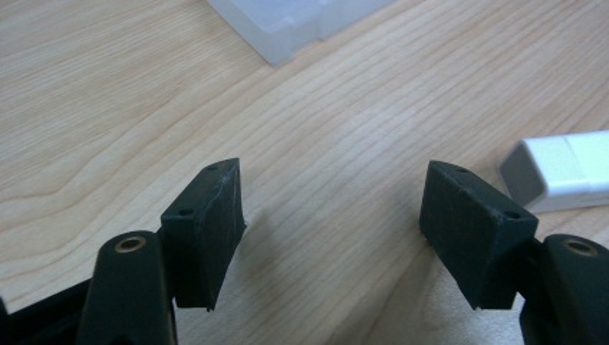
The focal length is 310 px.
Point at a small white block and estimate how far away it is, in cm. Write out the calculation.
Pixel: (555, 167)
Endpoints: (553, 137), (560, 209)
Size in the image = sqrt((560 - 553)**2 + (209 - 137)**2) = 72 px
Physical size ~ 2.3 cm
Depth = focal length * physical size / size in the image = 310 * 2.3 / 72 = 9.9 cm
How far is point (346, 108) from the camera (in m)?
0.133
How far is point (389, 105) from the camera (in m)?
0.132
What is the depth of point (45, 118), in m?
0.147
